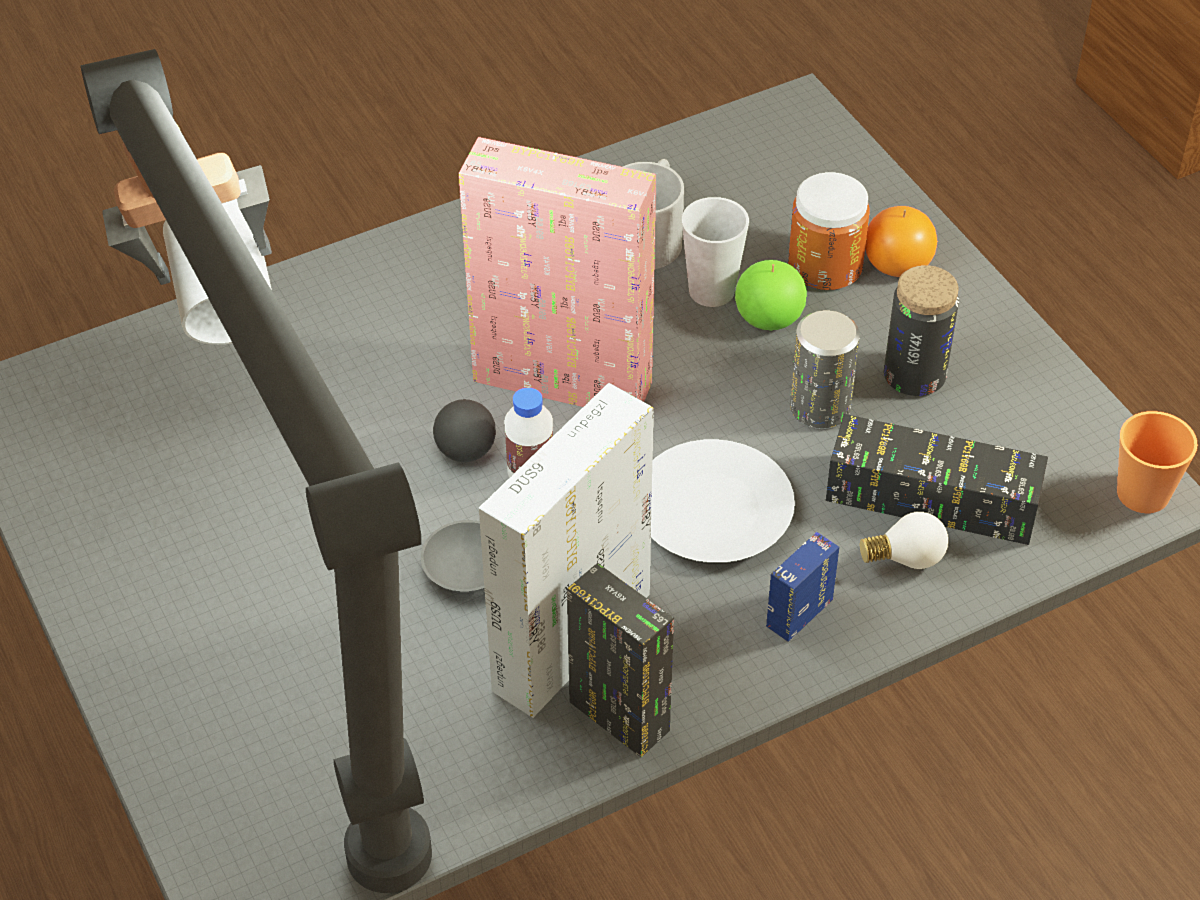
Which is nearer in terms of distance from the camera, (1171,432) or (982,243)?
(1171,432)

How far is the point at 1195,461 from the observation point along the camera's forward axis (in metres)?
3.491

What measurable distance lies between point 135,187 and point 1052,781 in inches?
66.28

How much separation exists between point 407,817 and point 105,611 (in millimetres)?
443

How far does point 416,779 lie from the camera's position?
189.4 centimetres

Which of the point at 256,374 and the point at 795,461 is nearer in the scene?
the point at 256,374

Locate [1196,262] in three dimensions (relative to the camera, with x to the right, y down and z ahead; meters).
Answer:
(1.034, -0.325, 3.791)

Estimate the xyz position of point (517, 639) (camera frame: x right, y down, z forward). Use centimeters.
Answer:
(-7.7, 17.6, 203.2)

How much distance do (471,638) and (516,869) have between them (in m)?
0.916

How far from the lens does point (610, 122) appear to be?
159.16 inches

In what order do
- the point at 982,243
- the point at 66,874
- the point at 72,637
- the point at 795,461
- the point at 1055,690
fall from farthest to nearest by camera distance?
1. the point at 982,243
2. the point at 1055,690
3. the point at 66,874
4. the point at 795,461
5. the point at 72,637

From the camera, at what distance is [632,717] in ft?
6.712

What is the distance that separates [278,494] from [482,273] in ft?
1.040

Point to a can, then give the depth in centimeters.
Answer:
(824, 369), 228.4 centimeters

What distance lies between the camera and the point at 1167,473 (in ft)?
7.271

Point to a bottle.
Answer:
(526, 428)

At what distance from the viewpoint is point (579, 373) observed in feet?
7.685

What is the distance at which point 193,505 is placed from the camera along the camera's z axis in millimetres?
2292

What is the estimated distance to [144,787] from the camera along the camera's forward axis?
206.4 centimetres
